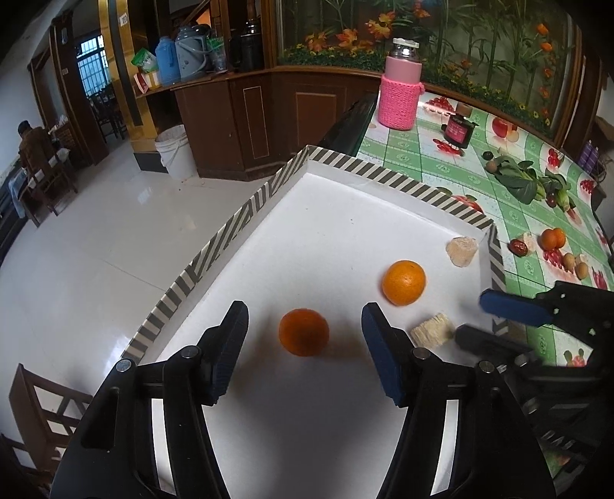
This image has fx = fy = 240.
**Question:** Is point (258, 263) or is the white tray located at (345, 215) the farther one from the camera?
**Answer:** The white tray located at (345, 215)

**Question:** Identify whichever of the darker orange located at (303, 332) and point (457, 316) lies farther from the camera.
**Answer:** Point (457, 316)

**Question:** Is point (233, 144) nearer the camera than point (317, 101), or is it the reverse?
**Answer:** Point (317, 101)

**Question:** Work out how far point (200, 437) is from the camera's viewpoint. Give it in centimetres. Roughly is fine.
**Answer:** 4 cm

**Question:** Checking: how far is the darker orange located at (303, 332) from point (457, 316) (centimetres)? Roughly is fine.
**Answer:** 13 cm

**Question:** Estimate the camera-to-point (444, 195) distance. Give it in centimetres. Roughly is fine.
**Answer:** 21 cm

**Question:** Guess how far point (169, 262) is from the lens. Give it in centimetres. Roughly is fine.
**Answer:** 114 cm

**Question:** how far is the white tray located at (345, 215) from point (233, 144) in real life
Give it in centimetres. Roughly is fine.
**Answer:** 133 cm

